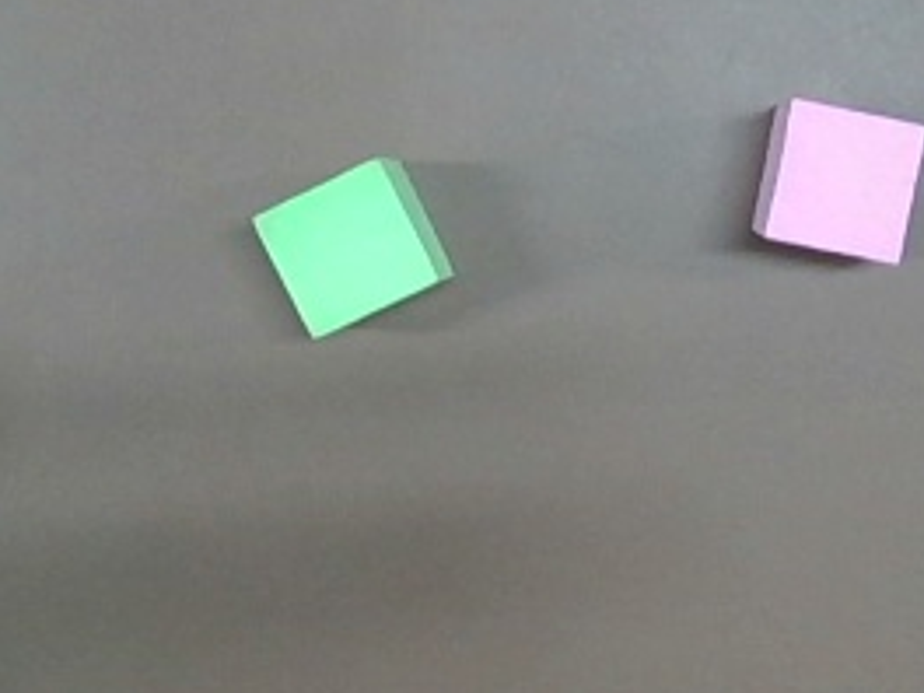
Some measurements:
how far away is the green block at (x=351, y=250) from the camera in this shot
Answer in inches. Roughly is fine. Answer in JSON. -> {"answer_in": 23}
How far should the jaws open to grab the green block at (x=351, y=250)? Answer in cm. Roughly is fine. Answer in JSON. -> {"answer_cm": 7}
